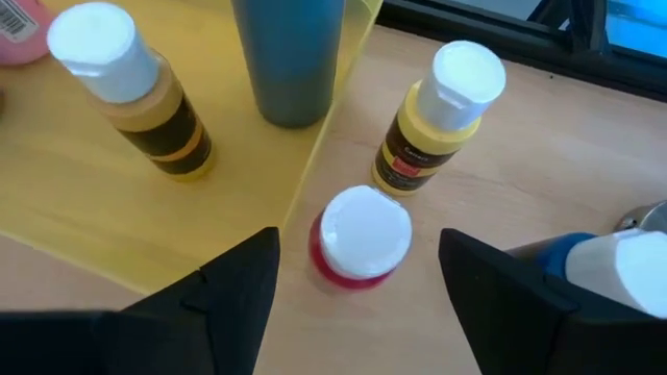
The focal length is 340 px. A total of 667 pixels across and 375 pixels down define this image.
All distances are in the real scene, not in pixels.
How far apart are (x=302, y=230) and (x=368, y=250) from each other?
10.4cm

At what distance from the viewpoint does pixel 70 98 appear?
21.1 centimetres

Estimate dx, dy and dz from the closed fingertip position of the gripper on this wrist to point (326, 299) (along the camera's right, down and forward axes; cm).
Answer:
(-1.3, 4.4, 7.6)

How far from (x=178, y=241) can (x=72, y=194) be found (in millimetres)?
68

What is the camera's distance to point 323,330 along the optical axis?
0.18 metres

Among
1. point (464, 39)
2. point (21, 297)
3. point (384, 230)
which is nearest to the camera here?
point (384, 230)

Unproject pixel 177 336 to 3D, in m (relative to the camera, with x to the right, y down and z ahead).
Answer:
(-0.023, 0.022, 0.050)

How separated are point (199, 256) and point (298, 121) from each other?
3.82 inches

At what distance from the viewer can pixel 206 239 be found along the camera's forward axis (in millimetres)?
191

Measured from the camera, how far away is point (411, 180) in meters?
0.18

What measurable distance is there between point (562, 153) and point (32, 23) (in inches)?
13.46

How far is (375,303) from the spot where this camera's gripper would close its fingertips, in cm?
9.1

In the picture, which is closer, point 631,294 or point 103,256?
point 631,294

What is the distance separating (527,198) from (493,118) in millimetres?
59

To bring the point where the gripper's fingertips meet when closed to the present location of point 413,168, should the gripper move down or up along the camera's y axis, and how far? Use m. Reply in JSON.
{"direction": "up", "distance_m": 0.027}

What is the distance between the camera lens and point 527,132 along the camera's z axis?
22.9 cm

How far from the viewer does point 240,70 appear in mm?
228

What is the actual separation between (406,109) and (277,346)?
13.4 centimetres

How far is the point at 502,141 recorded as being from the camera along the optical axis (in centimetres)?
22.5

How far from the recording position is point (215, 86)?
8.74 inches

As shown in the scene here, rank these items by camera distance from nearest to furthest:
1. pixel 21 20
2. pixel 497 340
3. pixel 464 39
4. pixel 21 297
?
1. pixel 497 340
2. pixel 21 297
3. pixel 21 20
4. pixel 464 39

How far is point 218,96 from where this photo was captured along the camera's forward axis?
22.0 cm

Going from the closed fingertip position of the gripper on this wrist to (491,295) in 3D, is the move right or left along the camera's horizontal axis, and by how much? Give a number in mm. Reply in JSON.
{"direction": "right", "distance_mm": 26}

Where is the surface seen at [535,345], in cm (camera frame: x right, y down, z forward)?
(3.9, 3.1, 6.4)

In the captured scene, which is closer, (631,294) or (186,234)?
(631,294)

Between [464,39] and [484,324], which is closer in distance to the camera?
[484,324]

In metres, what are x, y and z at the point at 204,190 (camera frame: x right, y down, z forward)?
(-0.075, 0.003, 0.199)
